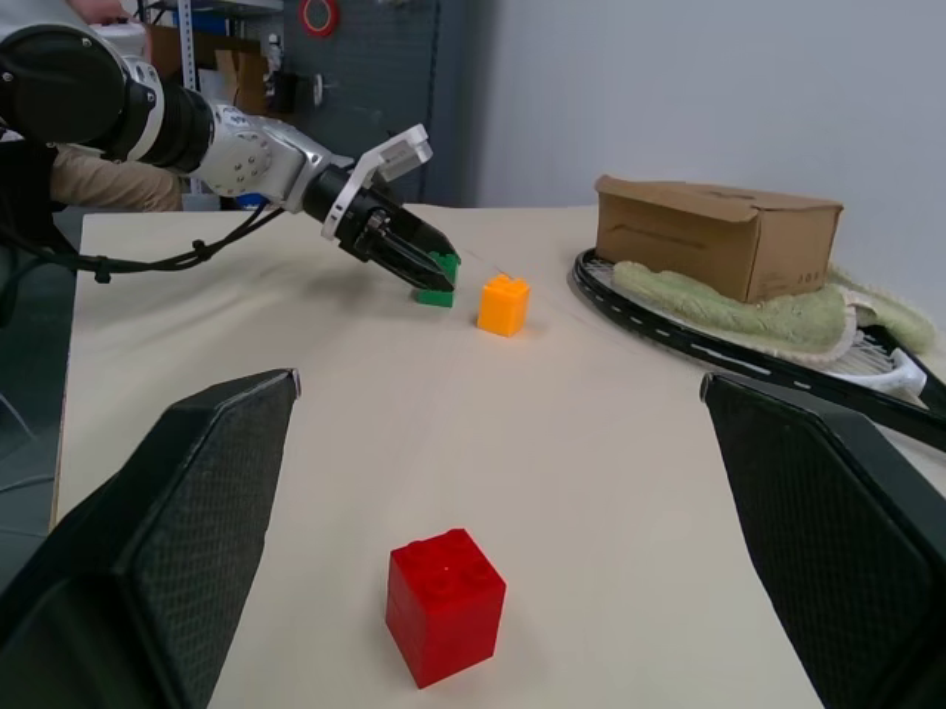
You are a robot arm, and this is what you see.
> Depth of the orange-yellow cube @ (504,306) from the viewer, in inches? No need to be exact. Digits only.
18
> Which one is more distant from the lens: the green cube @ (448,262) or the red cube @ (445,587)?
green cube
